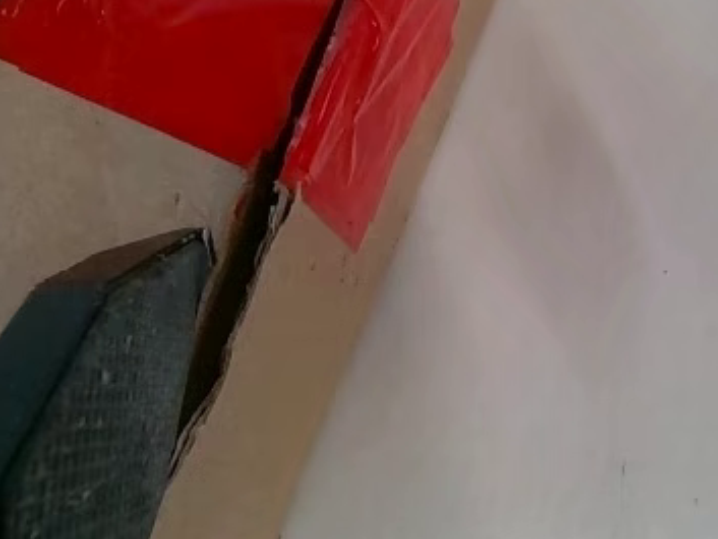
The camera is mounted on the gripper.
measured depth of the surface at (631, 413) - 13.6 cm.
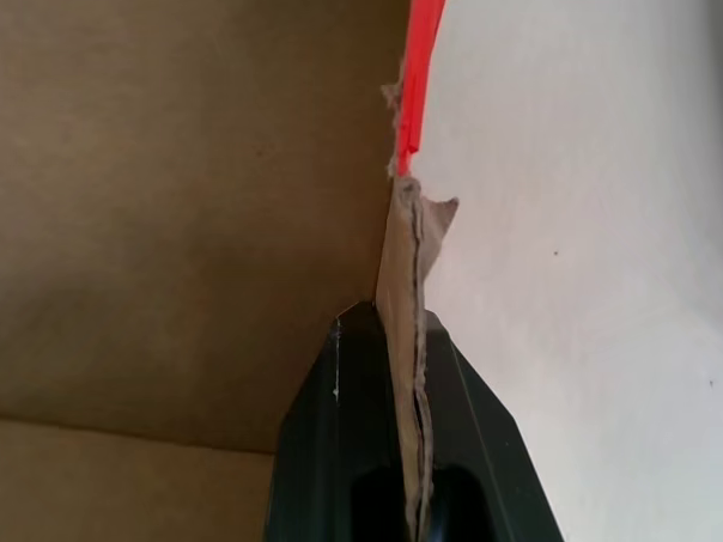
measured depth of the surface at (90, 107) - 11.1 cm.
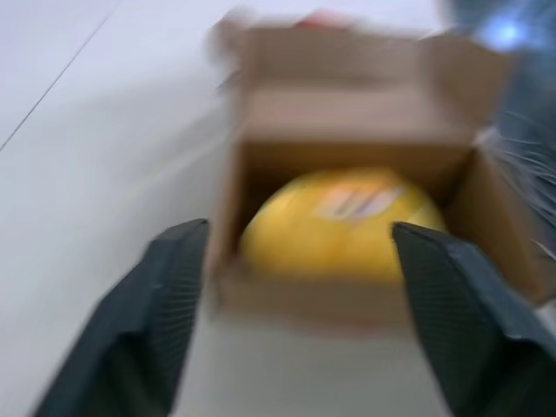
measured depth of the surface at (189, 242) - 8.3 cm.
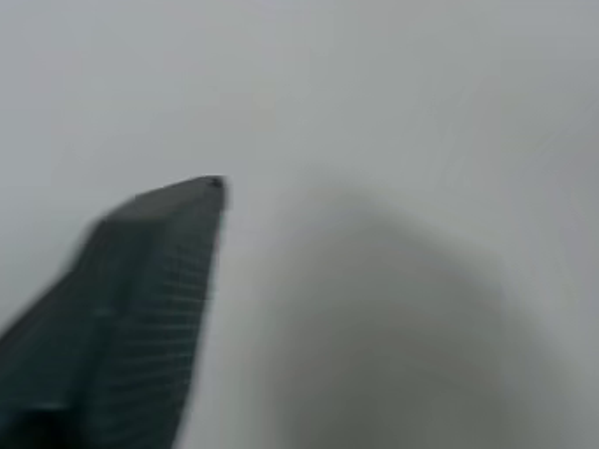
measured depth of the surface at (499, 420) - 10.0 cm.
